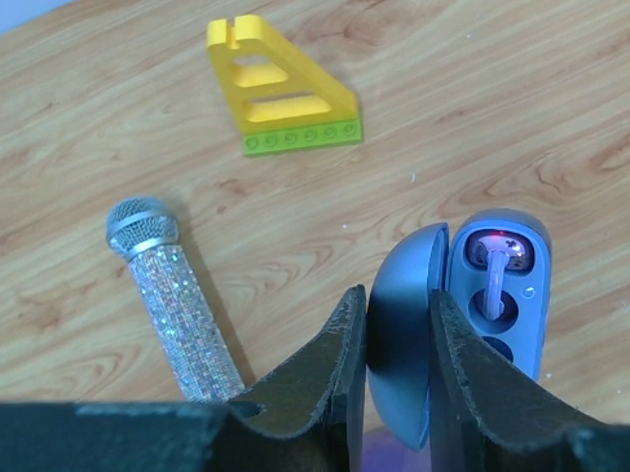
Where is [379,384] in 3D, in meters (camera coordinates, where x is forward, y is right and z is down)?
(0.143, 0.017, 0.038)

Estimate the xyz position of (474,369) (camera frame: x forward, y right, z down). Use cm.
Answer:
(8.9, 2.6, 2.2)

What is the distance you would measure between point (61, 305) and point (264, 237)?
0.178 meters

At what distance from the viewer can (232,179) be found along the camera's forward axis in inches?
18.46

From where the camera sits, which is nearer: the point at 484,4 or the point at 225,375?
the point at 225,375

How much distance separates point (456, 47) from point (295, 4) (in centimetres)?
14.6

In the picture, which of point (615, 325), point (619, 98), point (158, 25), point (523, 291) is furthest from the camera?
point (158, 25)

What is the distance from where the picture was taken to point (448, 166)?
41.8 cm

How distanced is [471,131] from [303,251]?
159 millimetres

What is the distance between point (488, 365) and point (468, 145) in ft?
1.147

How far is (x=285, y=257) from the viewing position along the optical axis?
0.441 meters

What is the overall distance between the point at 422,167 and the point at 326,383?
0.355 m

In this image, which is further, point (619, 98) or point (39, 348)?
point (39, 348)

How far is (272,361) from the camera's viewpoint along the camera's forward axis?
0.426 metres

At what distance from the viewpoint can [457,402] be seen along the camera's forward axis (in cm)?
7.6

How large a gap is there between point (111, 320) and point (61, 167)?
0.145 meters

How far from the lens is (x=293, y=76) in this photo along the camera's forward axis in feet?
1.232

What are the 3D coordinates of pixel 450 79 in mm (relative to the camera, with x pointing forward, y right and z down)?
(432, 108, -124)

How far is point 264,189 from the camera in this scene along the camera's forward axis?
0.458 metres

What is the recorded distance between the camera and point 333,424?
2.62 inches

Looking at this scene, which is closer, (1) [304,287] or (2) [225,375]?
(2) [225,375]

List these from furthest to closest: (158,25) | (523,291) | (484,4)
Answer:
(158,25)
(484,4)
(523,291)

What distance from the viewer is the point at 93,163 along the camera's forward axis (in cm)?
51.0
